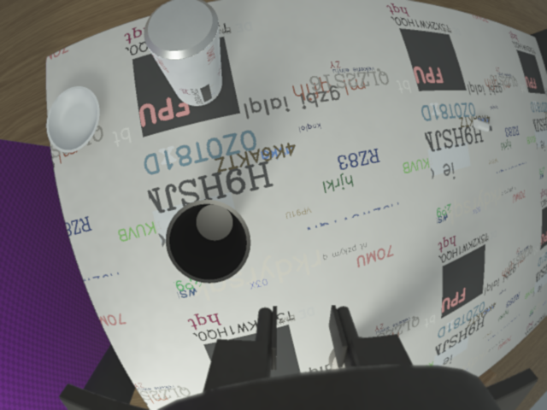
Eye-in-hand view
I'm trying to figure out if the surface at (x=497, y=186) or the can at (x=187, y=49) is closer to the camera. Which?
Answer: The can at (x=187, y=49).
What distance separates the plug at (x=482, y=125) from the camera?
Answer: 335 mm.
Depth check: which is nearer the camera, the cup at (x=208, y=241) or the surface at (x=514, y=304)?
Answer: The cup at (x=208, y=241).
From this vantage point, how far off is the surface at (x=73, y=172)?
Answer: 264 mm.
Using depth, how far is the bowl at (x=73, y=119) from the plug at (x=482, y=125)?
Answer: 581 mm.
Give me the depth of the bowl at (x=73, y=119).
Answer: 253 mm.
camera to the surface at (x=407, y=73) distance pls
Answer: 318 mm.
